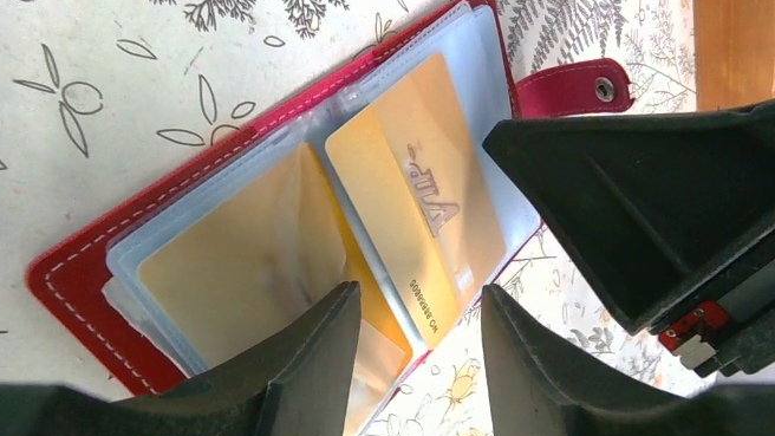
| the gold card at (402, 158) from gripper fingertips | 4 centimeters. |
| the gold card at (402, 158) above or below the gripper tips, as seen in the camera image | Above. |
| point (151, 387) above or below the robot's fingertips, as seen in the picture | Below. |
